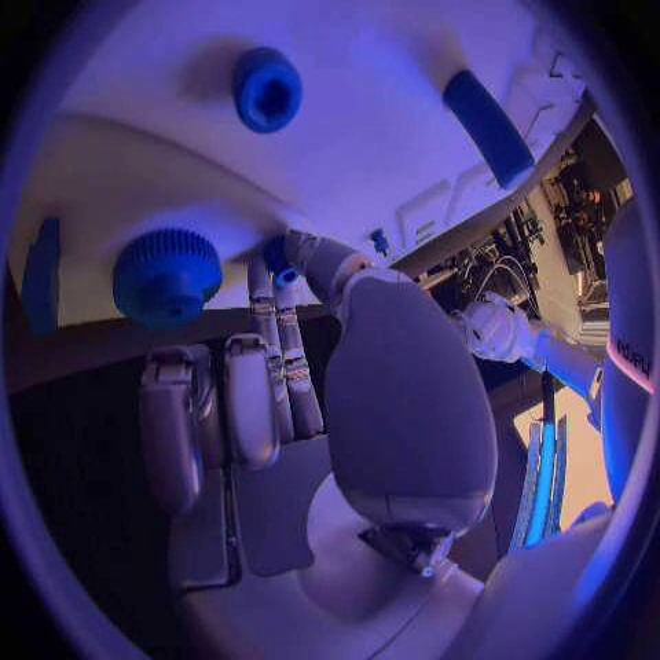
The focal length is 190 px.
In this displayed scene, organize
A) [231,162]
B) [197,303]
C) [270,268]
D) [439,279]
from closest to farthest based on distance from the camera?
[231,162], [197,303], [270,268], [439,279]

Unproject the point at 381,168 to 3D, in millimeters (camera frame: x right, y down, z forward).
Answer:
(34, -77, 93)

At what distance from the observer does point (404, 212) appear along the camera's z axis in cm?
14.2

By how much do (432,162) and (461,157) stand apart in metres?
0.032

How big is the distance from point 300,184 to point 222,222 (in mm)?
42

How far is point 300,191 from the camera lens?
0.286 feet

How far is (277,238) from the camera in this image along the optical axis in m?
0.114

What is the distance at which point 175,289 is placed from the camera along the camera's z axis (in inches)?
2.80

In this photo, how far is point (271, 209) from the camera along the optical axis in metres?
0.091

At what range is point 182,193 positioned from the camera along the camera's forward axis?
5.4cm

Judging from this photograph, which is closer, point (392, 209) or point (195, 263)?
point (195, 263)

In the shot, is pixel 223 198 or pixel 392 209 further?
pixel 392 209

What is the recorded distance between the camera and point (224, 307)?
0.163 metres

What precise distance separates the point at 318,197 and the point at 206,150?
0.209ft

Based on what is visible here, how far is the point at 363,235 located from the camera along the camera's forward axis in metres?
0.165

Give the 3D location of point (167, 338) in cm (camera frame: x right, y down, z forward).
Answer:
(-17.5, 0.9, 16.5)

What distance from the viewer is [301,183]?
0.083 meters

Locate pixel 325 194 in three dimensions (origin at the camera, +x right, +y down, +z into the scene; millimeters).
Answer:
(1, -62, 97)

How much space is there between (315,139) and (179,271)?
0.078 metres

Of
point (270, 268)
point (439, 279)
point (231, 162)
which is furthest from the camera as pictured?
point (439, 279)

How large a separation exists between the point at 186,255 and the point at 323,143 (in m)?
0.074

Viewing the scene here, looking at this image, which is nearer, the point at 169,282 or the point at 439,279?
the point at 169,282

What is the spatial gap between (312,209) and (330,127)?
4.7 cm
